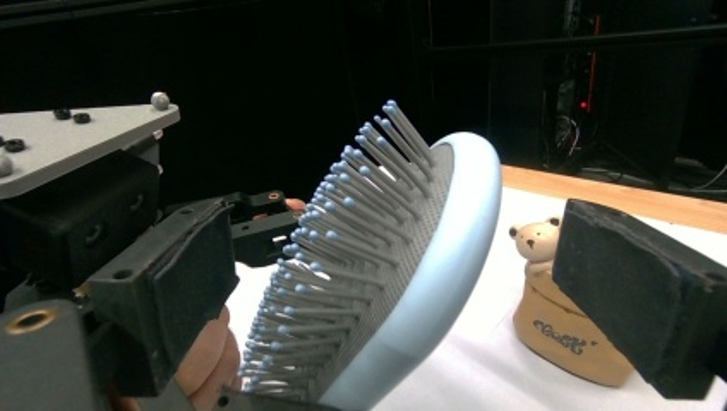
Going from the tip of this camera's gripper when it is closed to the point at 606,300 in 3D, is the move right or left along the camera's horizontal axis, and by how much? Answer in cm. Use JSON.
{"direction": "right", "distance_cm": 4.5}

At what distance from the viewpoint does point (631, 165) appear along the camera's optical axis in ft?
5.253

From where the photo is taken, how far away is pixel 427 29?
1422mm

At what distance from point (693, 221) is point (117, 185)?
49.1 cm

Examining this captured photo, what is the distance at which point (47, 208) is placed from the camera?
111 mm

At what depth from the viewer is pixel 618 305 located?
0.253ft

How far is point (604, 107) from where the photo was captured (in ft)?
5.593

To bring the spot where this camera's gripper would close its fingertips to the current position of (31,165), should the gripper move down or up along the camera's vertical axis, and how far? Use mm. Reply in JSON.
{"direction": "up", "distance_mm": 18}

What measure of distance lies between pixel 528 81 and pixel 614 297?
1.561m

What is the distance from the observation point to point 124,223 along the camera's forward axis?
13.1 cm

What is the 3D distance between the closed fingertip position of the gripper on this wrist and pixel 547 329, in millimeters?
190

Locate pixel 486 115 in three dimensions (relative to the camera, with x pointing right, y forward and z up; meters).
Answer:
(0.477, 1.440, 0.348)

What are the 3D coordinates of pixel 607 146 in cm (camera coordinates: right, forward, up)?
(114.6, 173.1, 27.7)

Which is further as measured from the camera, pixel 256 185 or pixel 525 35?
pixel 525 35

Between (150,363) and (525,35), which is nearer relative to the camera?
(150,363)

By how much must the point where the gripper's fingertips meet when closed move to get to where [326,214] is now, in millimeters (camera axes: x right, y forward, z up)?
(-19, -3, 4)

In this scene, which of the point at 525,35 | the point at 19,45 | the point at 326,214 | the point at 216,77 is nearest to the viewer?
the point at 326,214

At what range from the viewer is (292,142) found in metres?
1.323

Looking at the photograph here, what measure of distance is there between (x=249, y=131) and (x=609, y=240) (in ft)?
4.027

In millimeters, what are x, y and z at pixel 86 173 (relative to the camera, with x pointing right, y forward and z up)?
(-94, 126, 11)

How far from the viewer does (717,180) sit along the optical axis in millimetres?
1407

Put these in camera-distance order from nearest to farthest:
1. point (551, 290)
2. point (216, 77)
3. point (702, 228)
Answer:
1. point (551, 290)
2. point (702, 228)
3. point (216, 77)

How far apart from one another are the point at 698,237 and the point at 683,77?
1.318 m

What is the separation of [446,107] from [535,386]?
1415 mm

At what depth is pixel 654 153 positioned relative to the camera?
145.8cm

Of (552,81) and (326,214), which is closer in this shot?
(326,214)

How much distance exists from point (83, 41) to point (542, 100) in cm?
152.8
